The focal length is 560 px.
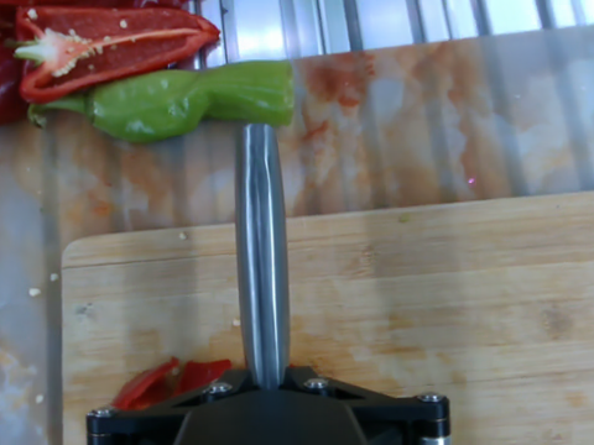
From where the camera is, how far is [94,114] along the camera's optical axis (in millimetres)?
327

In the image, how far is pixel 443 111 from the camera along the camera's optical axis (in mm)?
349

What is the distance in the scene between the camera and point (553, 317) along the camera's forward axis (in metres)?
0.304

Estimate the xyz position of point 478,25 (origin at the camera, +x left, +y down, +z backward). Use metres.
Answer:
(-0.114, -0.125, -0.362)

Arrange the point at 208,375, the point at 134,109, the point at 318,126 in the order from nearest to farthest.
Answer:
the point at 208,375 < the point at 134,109 < the point at 318,126

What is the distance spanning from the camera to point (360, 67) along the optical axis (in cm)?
35.7

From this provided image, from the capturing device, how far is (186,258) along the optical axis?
12.43 inches

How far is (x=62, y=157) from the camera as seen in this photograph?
34.9cm

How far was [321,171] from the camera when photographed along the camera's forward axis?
1.124 feet

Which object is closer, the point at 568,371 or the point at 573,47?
the point at 568,371

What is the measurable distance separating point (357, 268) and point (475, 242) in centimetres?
6.7

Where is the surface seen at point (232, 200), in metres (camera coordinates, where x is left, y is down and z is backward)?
(0.040, -0.013, -0.340)

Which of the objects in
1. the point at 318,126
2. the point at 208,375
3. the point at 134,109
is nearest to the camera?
the point at 208,375

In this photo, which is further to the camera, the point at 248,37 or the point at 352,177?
the point at 248,37

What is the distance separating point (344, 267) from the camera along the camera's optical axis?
12.30 inches

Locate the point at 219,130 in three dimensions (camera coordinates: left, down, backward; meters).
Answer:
(0.049, -0.058, -0.350)

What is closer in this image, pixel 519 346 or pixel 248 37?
pixel 519 346

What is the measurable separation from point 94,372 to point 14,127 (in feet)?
0.549

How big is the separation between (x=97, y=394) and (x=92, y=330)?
35mm

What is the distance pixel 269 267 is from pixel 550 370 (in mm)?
208

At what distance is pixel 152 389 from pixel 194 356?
0.091 ft

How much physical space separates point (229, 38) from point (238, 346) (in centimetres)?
19.8

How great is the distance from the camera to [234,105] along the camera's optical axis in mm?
329
